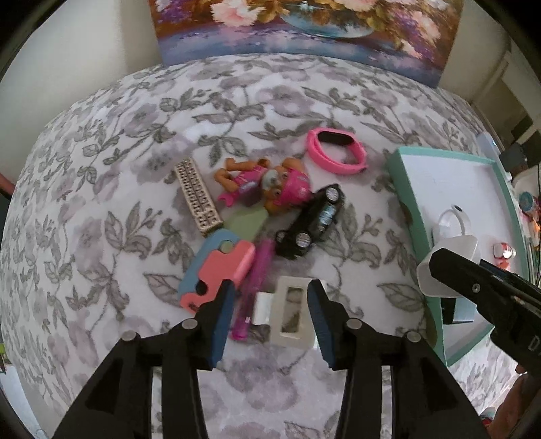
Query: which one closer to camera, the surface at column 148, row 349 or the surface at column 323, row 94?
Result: The surface at column 148, row 349
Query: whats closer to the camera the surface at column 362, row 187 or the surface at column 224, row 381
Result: The surface at column 224, row 381
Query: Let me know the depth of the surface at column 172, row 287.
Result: 16.2 cm
